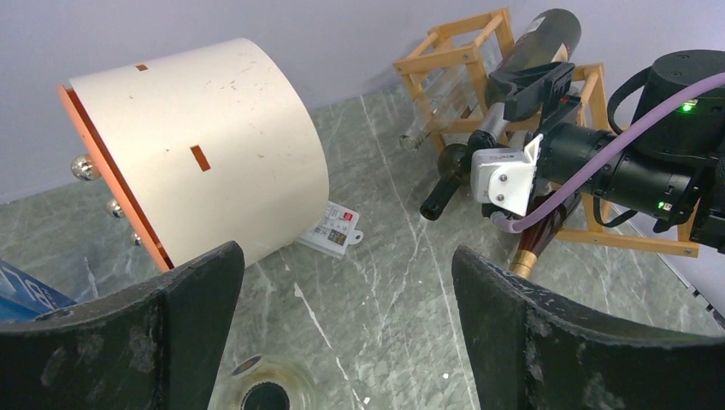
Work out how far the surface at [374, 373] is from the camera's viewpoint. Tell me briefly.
47.4 cm or so.
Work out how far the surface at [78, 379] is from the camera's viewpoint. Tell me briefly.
6.2 cm or so.
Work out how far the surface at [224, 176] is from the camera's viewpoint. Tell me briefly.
31.0 cm or so.
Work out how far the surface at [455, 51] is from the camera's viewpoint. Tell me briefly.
46.4 cm or so.
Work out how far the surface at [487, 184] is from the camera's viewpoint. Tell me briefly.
29.8 cm or so.
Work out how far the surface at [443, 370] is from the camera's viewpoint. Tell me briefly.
49.4 cm or so.
